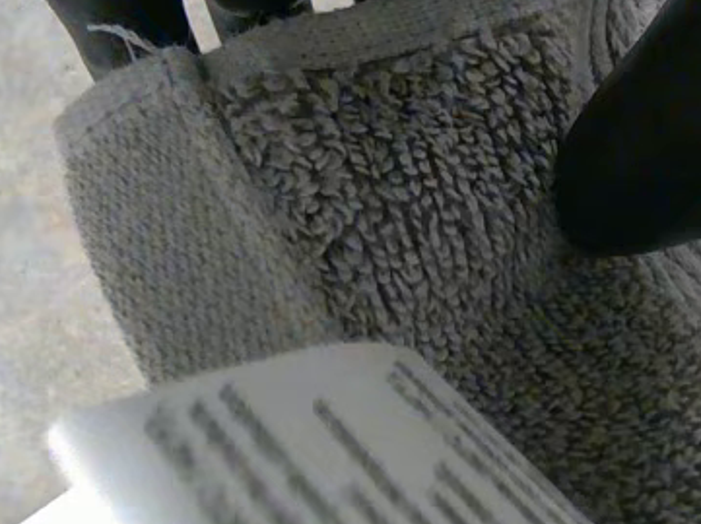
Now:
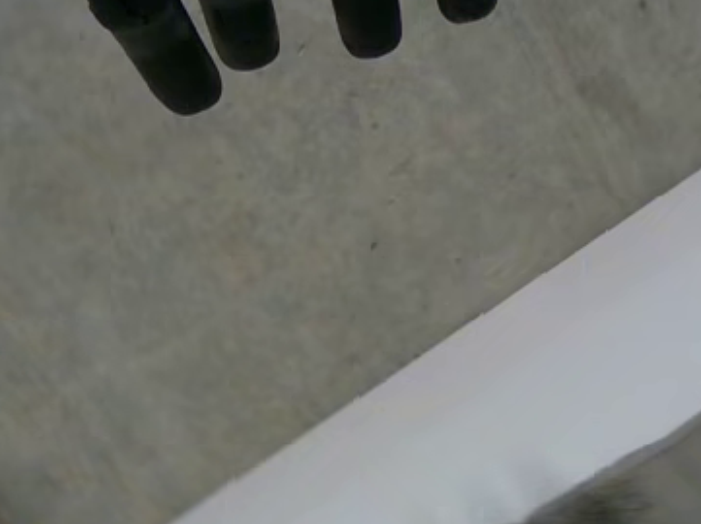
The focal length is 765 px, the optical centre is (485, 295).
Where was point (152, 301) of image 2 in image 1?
out of view
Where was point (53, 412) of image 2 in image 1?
out of view
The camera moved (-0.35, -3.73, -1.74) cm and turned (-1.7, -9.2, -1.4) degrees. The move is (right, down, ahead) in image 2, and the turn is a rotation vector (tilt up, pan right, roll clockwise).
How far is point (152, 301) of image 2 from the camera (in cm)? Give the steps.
In image 1: out of view, so can't triangulate
Depth ≈ 58.9 cm
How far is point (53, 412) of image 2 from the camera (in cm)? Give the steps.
In image 1: out of view, so can't triangulate
Depth ≈ 58.2 cm
